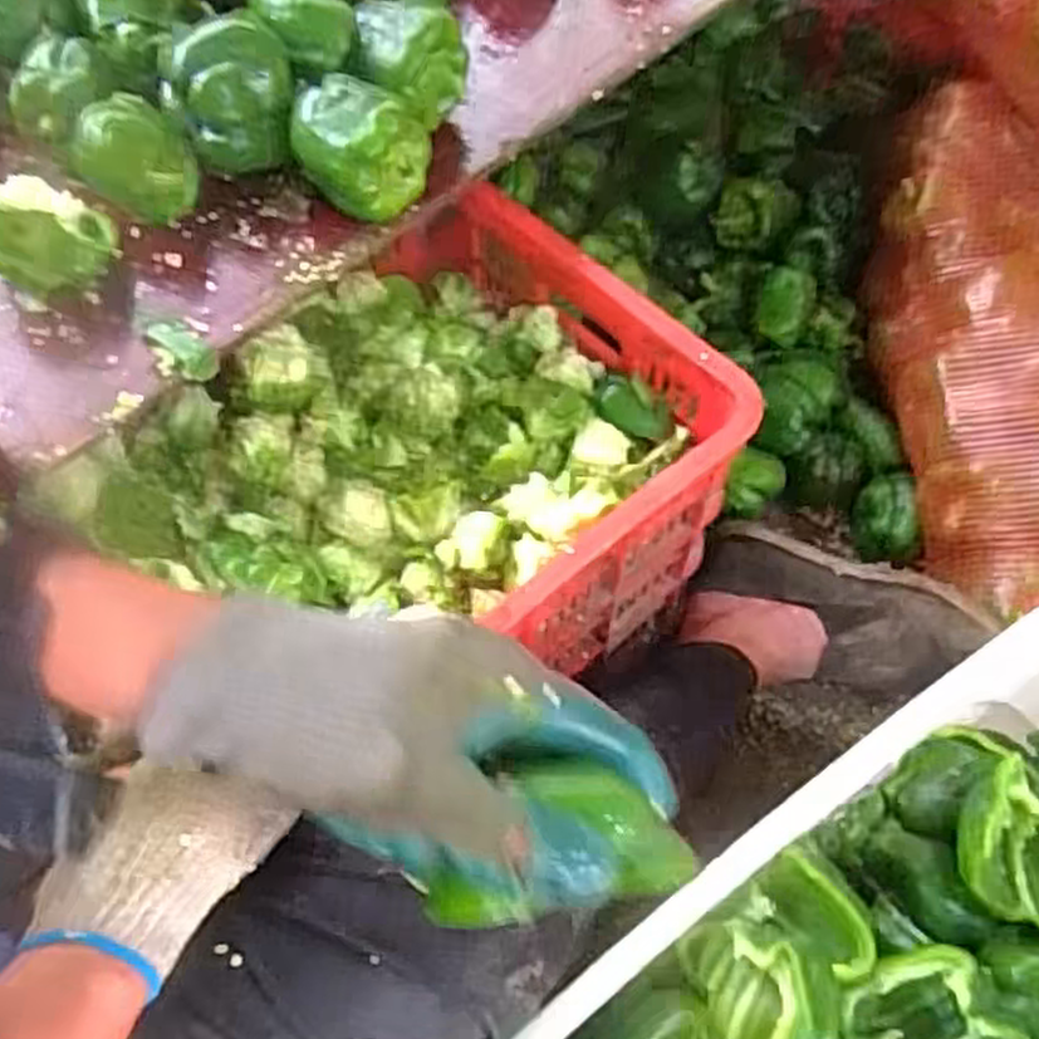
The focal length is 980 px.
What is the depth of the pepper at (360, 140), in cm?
60.5
